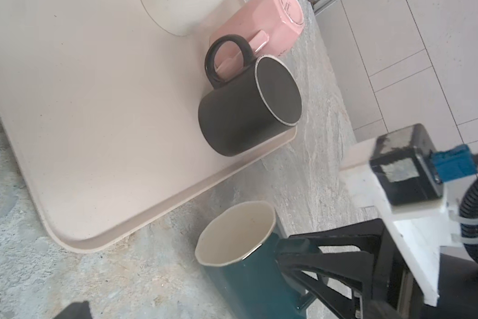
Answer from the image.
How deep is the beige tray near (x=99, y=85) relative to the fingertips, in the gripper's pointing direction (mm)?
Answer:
219
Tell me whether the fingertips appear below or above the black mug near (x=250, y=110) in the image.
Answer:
below
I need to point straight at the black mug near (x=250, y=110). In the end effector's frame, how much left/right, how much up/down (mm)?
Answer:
20 right / 29 down
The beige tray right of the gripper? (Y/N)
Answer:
N
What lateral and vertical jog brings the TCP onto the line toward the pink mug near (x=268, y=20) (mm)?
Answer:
45 right / 41 up
